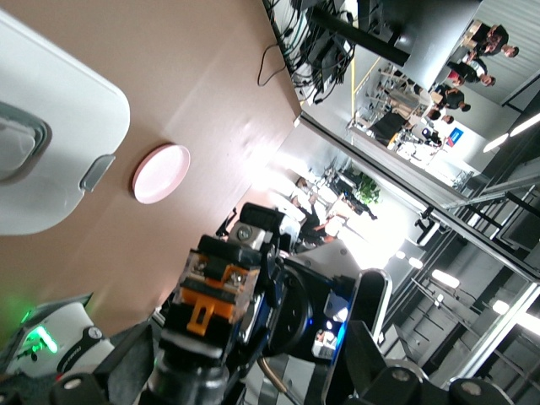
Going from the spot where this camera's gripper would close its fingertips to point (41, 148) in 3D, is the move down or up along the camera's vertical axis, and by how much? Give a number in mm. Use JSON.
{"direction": "up", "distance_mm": 129}

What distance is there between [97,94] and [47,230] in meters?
0.437

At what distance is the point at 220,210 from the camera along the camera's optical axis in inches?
57.28

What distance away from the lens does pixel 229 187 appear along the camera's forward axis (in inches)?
54.43

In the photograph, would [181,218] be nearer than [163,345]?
No

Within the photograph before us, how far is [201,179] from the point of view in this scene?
3.674ft

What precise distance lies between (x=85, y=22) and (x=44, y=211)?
29.0 cm

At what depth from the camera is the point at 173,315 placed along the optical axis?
0.203m

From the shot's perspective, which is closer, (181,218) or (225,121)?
(225,121)

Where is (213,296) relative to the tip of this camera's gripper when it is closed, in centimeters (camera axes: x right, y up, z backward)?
(-2.6, 0.6, -3.8)

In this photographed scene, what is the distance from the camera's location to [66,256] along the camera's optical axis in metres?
0.786

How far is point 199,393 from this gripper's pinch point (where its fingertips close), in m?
0.067

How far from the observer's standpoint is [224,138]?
107.2 cm

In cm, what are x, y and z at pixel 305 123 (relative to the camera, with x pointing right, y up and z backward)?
(15.0, 38.4, -152.2)

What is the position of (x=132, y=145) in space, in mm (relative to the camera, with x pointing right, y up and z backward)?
(-317, 137, -734)

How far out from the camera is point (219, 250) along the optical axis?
22.0cm

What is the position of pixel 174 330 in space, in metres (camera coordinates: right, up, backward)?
(-0.060, -0.076, -0.199)

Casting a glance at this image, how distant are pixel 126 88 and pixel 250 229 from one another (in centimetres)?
51.5

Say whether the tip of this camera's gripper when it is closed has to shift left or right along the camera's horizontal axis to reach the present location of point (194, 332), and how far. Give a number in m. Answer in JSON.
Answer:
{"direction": "left", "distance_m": 0.038}

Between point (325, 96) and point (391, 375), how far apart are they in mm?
1520

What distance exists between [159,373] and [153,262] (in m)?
1.106

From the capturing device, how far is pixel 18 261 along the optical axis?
0.672m

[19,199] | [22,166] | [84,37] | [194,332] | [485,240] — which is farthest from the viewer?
[485,240]

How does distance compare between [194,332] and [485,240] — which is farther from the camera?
[485,240]

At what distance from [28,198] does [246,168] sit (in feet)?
3.348

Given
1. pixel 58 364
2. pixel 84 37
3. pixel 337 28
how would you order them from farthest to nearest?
pixel 337 28, pixel 58 364, pixel 84 37

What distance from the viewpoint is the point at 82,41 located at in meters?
0.501
